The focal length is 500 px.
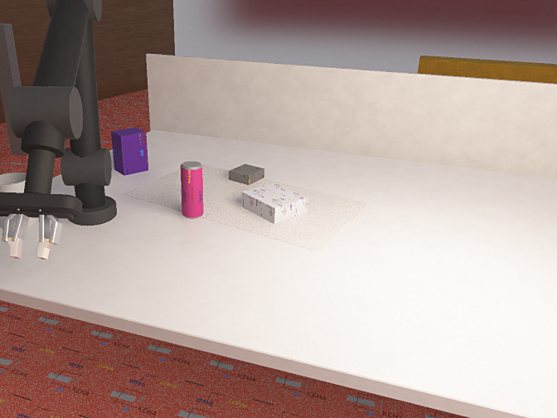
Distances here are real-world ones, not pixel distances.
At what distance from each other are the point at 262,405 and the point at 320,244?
68.6cm

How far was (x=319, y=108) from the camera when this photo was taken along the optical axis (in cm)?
174.1

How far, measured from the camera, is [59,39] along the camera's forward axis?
0.909 meters

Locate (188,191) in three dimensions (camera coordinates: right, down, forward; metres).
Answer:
(-0.216, -0.043, 1.182)

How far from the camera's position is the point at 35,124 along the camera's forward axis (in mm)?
795

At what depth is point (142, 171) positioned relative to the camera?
1508 mm

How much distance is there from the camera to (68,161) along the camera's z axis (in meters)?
1.106

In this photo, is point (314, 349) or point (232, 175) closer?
point (314, 349)

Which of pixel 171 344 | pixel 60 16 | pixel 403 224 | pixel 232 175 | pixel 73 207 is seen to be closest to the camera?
pixel 73 207

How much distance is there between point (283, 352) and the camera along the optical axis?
0.785 metres

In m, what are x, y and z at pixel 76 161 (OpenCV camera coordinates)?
(-0.458, -0.108, 1.109)

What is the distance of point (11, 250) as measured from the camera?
30.28 inches

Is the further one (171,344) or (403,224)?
(171,344)

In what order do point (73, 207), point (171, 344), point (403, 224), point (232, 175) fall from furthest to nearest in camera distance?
point (171, 344), point (232, 175), point (403, 224), point (73, 207)

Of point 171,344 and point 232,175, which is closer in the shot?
point 232,175

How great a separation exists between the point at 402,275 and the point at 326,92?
880 mm

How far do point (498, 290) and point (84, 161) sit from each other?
915 mm

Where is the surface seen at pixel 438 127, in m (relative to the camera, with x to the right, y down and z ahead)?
(0.525, -0.268, 1.659)

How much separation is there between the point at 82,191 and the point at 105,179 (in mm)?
64

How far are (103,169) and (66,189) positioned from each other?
302 millimetres

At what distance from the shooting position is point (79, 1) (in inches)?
39.50

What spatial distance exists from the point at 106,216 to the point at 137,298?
1.117ft

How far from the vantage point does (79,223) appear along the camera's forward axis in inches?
45.21
